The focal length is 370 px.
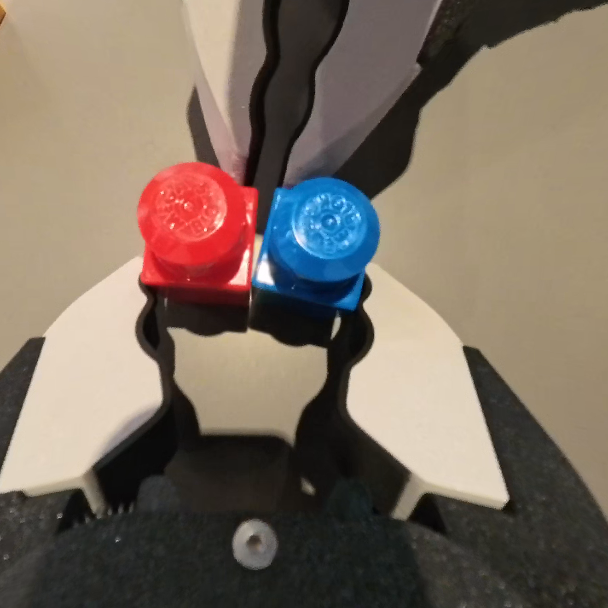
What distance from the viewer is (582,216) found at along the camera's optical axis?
6.51 inches

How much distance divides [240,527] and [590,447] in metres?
0.152

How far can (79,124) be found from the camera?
0.139 meters

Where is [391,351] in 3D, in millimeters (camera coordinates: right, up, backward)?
(20, -11, -91)

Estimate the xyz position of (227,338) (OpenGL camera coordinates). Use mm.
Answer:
(-30, -13, -138)

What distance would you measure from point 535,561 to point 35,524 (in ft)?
0.236

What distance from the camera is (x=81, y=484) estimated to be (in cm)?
5.7

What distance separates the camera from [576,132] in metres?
0.170

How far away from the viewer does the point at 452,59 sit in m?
0.167

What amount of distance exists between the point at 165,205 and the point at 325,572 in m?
0.077

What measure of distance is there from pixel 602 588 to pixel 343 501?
3.5 cm

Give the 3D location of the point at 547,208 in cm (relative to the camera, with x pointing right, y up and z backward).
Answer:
(9.7, 3.9, -16.4)

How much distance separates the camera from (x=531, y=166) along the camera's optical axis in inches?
6.51

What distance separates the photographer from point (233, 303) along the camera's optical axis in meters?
0.132

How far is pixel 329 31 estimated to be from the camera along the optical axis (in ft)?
0.527

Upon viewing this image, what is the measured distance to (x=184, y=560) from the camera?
0.047m

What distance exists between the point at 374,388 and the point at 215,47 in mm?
96
